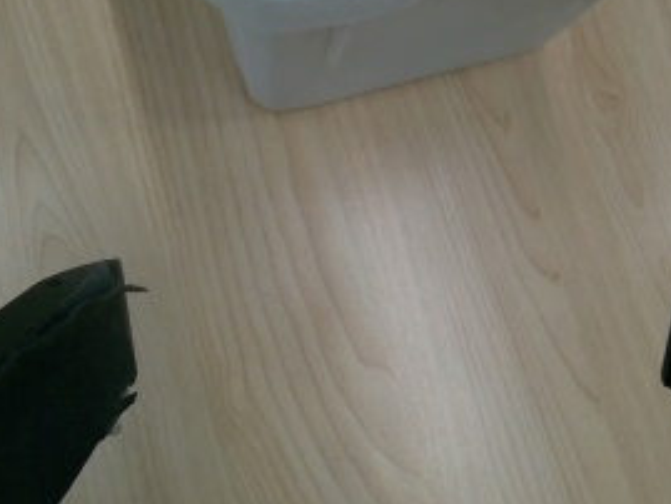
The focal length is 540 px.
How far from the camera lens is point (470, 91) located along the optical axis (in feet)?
0.89

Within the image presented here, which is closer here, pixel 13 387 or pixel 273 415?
pixel 13 387

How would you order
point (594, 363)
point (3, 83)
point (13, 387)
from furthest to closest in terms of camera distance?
point (594, 363) > point (3, 83) > point (13, 387)

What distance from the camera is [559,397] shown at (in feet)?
0.88

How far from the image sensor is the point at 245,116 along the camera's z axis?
0.845ft

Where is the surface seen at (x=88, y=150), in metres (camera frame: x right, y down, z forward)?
(-0.112, -0.046, 0.249)

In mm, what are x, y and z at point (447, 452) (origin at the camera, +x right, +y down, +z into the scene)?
(54, 96, 259)

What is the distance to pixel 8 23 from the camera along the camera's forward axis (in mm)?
249

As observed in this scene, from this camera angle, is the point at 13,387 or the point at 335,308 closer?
the point at 13,387

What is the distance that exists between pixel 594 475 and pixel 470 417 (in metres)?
0.07

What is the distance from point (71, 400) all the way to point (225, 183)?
0.19 meters

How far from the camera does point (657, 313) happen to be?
0.28m

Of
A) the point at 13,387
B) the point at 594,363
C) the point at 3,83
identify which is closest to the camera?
the point at 13,387

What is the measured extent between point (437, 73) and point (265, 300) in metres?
0.14

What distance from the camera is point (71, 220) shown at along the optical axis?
246 mm

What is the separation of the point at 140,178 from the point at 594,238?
225 mm

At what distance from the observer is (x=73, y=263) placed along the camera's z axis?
9.66 inches

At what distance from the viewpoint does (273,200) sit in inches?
10.10

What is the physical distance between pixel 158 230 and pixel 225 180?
3.8cm

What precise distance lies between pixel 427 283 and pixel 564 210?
81 mm

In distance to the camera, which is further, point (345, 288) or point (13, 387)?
point (345, 288)

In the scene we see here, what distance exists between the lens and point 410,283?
0.26 metres

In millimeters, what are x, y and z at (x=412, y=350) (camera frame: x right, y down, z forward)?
(37, 47, 260)
